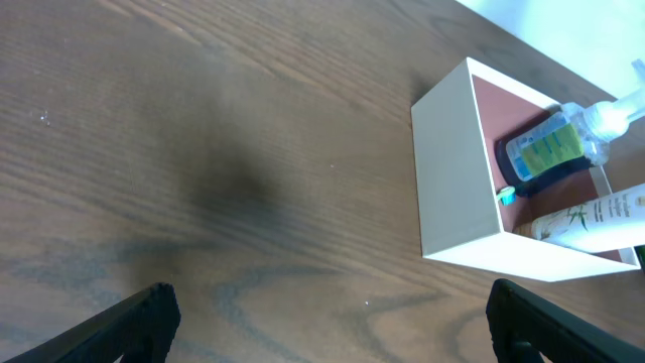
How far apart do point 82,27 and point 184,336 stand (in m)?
0.257

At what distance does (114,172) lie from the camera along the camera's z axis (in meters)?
0.233

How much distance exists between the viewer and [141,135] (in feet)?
0.826

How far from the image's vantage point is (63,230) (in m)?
0.207

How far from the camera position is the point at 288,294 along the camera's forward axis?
25.2cm

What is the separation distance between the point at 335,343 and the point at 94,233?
188 millimetres

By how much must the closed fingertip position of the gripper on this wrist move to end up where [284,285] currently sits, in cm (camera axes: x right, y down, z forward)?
(-3.0, 4.7, 15.8)

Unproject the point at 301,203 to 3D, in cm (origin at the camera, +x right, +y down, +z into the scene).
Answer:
(-2.0, 1.9, 28.9)

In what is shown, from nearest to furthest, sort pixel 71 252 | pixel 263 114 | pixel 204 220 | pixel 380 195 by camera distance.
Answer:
pixel 71 252 → pixel 204 220 → pixel 263 114 → pixel 380 195

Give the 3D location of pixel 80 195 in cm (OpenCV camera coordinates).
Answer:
(-16.5, 0.9, 21.9)

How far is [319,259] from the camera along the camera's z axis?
275mm

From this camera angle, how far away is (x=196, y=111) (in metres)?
0.280

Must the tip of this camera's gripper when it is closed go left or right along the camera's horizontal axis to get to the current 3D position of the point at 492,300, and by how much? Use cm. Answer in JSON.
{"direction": "right", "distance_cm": 4.9}

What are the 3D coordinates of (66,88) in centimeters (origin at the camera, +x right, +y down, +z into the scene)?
(-19.3, -7.0, 24.1)

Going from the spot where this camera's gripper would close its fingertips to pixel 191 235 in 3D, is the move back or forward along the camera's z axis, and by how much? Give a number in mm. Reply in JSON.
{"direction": "forward", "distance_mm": 144}

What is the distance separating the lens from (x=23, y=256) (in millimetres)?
194

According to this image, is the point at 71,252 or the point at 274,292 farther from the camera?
the point at 274,292

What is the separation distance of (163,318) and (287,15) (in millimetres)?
369

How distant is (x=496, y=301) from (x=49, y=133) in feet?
0.926

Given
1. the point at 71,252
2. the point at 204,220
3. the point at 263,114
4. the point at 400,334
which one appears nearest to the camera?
the point at 71,252

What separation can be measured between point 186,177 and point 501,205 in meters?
0.357

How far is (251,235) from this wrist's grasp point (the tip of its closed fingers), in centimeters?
17.3

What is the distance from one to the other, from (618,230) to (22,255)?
45.5cm

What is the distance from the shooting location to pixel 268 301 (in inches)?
9.60

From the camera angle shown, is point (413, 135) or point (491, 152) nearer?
point (413, 135)

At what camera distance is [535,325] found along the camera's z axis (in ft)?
0.242

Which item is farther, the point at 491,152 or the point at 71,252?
the point at 491,152
